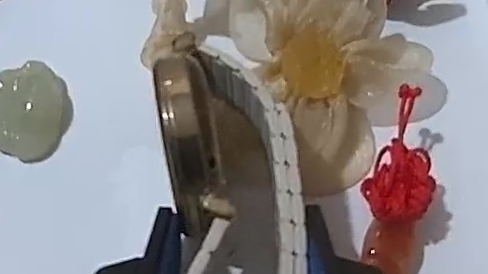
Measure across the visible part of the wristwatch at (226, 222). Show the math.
Physical span ≈ 2.6 cm
Opposite edges: (182, 225), (305, 217)
Apparent span = √((305 - 182)² + (225 - 217)²) = 123 px
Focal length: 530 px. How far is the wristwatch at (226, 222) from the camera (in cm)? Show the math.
Distance = focal length × physical span / apparent span = 530 × 2.6 / 123 = 11.2 cm
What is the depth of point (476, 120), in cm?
15.6
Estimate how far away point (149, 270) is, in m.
0.09
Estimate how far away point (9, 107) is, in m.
0.15
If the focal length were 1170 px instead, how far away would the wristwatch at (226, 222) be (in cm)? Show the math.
Distance = focal length × physical span / apparent span = 1170 × 2.6 / 123 = 24.7 cm
